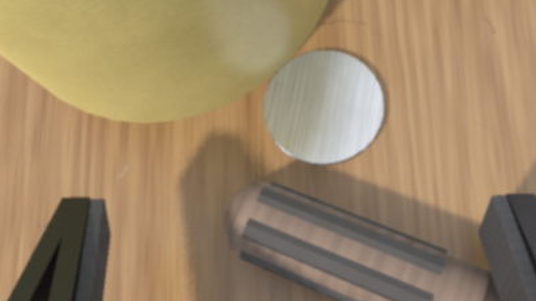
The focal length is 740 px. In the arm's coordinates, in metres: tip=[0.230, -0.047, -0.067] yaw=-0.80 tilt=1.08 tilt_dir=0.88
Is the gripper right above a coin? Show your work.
Coin: at (324, 108)
Going straight down, the gripper lands at: (298, 218)
Error right in the image ≈ 0.005 m
Error up in the image ≈ 0.023 m
Image right, in the arm's axes = (cos(yaw), sin(yaw)) = (cos(-0.80), sin(-0.80)) = (0.697, -0.717)
Image up, in the arm's axes = (-sin(yaw), cos(yaw)) = (0.717, 0.697)
Move = error right * image right + error up * image up = 0.005 * (0.697, -0.717) + 0.023 * (0.717, 0.697) = (0.020, 0.012) m
Target = tip + move = (0.230, -0.047) + (0.020, 0.012) = (0.250, -0.035) m
Length of the move = sqrt(0.020^2 + 0.012^2) = 0.023 m
Lined up (within 0.02 m)? 0.023 >= 0.02, so no
